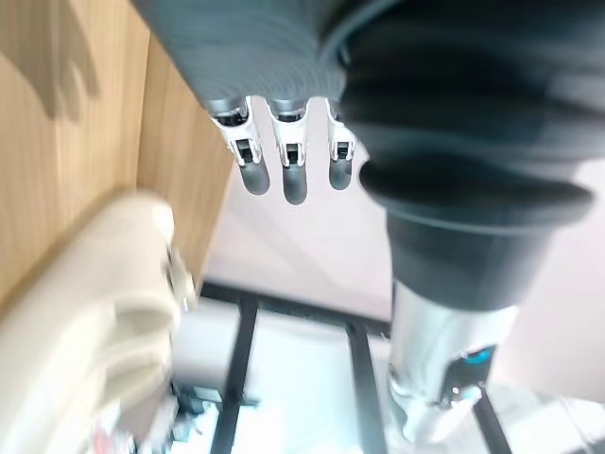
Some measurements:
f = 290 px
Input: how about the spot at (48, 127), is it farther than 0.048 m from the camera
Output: Yes.
